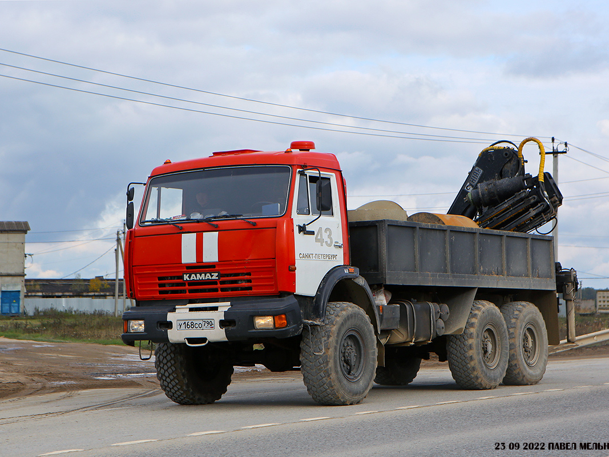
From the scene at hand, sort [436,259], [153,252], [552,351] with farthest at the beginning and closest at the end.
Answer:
[552,351], [436,259], [153,252]

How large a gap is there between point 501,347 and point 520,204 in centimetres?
280

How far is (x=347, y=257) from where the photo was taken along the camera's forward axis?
10313 mm

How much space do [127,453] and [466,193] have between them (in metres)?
9.77

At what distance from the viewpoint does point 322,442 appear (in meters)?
7.11

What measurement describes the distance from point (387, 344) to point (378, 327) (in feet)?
3.45

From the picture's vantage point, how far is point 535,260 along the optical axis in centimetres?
1430

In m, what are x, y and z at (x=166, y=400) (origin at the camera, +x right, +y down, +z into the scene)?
(-2.09, 2.62, 11.76)

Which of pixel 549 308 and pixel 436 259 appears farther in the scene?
pixel 549 308

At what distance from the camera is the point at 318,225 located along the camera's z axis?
32.1 ft

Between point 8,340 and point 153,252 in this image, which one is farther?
point 8,340

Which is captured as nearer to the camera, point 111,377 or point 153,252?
point 153,252

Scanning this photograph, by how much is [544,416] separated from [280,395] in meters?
4.66

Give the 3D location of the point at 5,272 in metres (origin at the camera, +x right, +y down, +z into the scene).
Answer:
(-23.54, 3.44, 61.08)

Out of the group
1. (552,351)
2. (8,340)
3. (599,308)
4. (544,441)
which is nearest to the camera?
(544,441)

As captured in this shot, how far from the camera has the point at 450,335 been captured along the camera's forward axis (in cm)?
1248

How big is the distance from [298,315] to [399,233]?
2.45 metres

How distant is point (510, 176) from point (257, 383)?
6311 millimetres

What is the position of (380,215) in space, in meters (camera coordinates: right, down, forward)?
(1.11, -0.20, 11.27)

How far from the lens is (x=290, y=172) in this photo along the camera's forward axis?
9637 mm

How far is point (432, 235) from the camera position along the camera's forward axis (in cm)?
1167

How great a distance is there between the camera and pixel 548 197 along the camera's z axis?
14.0 meters

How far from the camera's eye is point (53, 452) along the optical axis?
6776 mm
